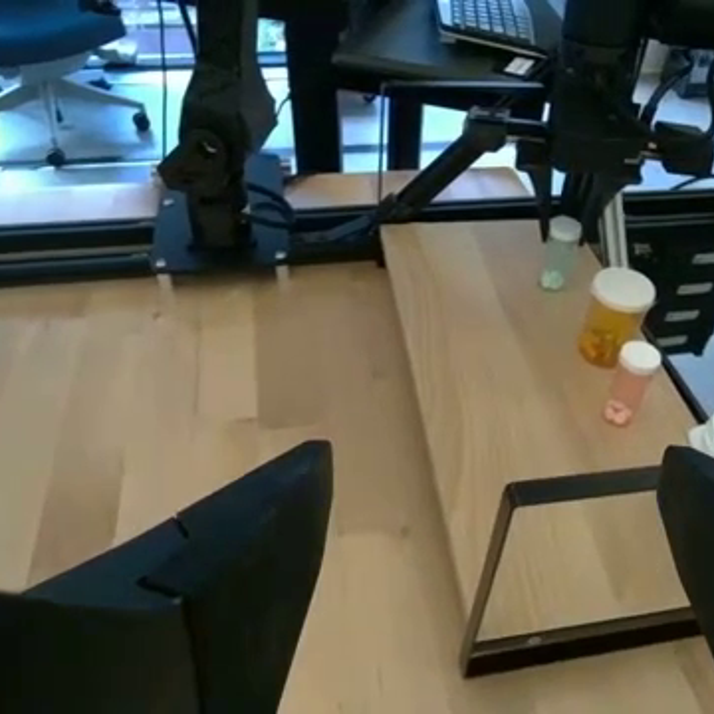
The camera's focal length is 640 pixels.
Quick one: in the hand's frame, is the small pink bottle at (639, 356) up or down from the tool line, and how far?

down: 8.4 cm

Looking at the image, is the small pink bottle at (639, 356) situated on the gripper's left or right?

right

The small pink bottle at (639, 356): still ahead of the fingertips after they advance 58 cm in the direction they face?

no

